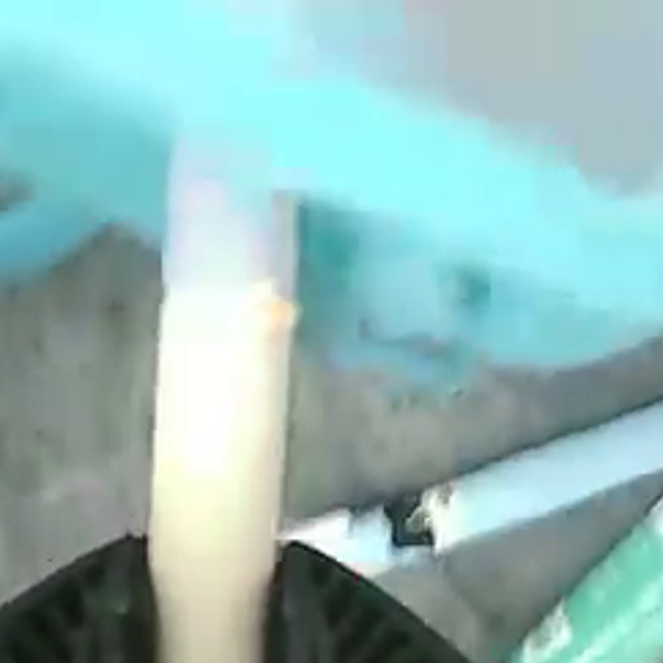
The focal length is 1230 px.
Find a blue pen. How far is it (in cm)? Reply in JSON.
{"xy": [628, 447], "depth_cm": 21.6}
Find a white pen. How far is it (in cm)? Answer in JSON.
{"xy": [215, 415], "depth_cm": 12.8}
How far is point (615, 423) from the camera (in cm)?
21.7
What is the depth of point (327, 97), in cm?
11.8
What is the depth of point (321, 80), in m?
0.118
